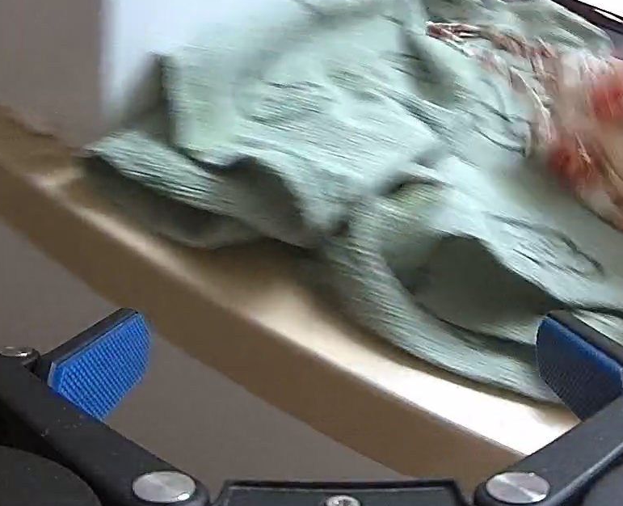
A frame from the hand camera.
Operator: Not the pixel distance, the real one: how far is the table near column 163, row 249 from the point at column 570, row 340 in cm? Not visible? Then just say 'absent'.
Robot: 16.6cm
